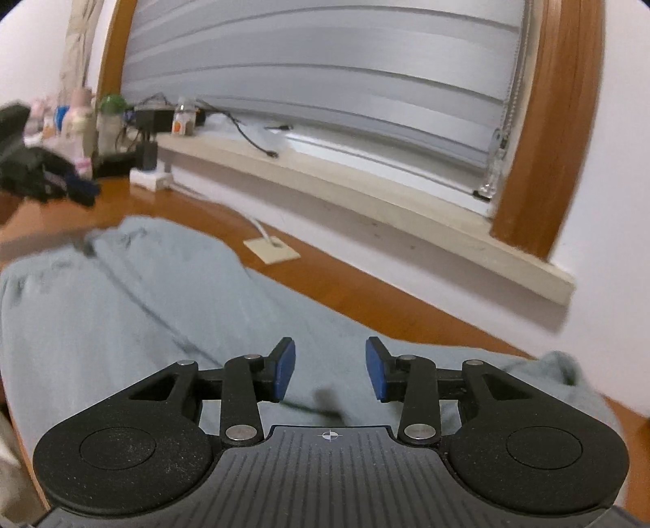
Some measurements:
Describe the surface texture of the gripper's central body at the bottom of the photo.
It is covered in narrow parallel ridges.
Depth of the garment located at (121,305) from the viewer (m)? Answer in JSON.
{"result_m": 0.237}
From the camera's point of view, is the surface at (458,284) or the surface at (560,358) farther away? Answer in JSON.
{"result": "surface at (458,284)"}
Need depth of the surface at (239,183) from the camera. Answer in m. Answer in JSON.
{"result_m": 0.502}
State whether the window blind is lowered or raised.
Lowered
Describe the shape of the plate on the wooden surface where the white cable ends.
It is a flat square.
